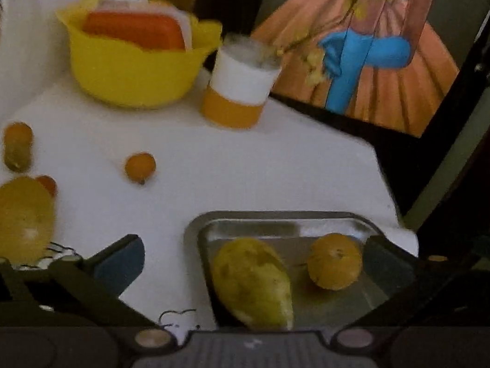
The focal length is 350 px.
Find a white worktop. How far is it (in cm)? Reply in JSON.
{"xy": [251, 167], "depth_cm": 39.6}
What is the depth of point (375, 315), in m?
0.067
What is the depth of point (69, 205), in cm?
25.8
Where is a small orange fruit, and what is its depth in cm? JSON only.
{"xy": [140, 167], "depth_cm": 30.3}
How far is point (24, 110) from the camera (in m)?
0.331
